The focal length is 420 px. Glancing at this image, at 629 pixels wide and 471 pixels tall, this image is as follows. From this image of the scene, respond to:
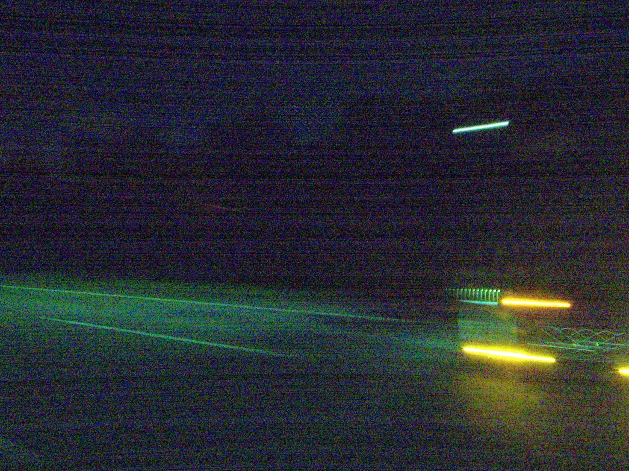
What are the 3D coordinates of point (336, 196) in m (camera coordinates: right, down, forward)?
(1.01, -1.69, 19.05)

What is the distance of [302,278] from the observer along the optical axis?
1481cm

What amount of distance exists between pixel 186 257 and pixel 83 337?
15169 millimetres

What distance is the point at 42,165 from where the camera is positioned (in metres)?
43.6

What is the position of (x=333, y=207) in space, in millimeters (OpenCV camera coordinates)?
(890, -1231, 19535)

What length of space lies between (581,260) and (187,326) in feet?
22.5

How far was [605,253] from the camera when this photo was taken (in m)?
4.77

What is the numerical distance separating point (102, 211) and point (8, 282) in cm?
1346

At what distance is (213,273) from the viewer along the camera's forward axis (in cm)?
1698

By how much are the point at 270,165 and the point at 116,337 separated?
1973cm

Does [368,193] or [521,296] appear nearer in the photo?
[521,296]

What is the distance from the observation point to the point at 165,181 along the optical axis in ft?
96.2

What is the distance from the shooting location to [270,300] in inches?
511

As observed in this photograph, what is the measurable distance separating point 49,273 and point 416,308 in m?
20.9

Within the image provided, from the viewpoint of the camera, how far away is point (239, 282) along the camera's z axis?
51.1 ft

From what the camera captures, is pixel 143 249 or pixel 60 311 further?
pixel 143 249

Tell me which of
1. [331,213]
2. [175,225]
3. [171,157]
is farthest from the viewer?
[171,157]

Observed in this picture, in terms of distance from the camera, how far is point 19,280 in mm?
21251

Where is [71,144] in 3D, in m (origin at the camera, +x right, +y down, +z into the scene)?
(-21.08, -7.57, 36.30)

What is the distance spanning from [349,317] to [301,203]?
38.6ft

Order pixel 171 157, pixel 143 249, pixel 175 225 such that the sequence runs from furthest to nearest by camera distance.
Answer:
pixel 171 157 > pixel 175 225 > pixel 143 249

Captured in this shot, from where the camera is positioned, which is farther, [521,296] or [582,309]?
[521,296]

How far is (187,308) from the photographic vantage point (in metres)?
10.9
